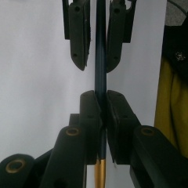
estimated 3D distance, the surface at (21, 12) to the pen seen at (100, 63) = 13.6 cm
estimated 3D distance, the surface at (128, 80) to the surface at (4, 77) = 12.6 cm
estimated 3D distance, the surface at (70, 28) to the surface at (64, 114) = 8.7 cm
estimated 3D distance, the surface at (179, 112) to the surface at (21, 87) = 20.3 cm
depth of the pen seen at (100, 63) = 10.4 cm
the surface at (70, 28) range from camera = 10.0 cm
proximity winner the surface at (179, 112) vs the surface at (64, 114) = The surface at (64, 114)
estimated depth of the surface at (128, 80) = 18.0 cm
